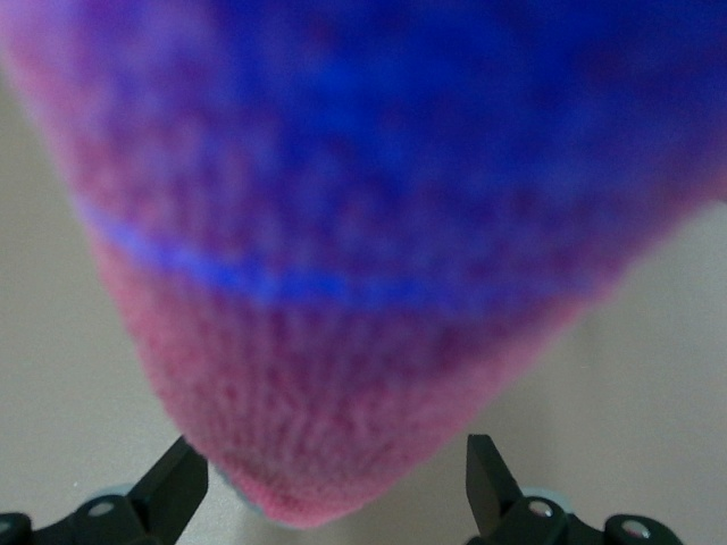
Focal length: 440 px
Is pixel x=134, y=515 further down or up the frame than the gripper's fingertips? Down.
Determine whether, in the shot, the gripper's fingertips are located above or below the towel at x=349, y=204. Below.
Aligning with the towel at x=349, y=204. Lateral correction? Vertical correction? Right by 0.2 cm and up by 9.2 cm.
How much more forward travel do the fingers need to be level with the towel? 4.4 cm.
